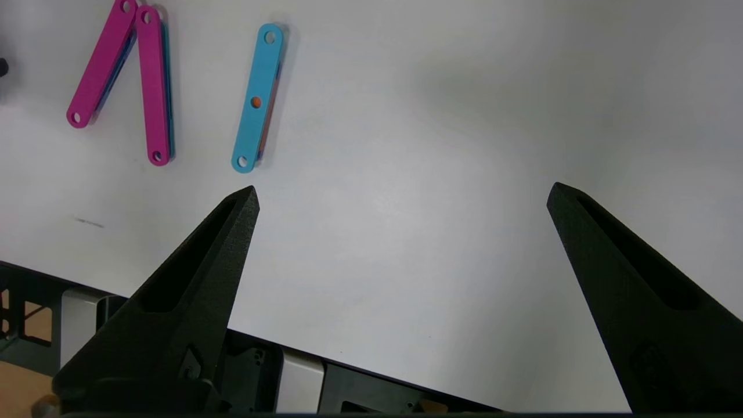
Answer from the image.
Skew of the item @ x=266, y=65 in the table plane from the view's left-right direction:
72°
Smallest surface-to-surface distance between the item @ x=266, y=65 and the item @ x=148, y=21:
6.0 cm
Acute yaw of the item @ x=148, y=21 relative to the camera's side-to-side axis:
87°
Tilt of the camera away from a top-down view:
18°
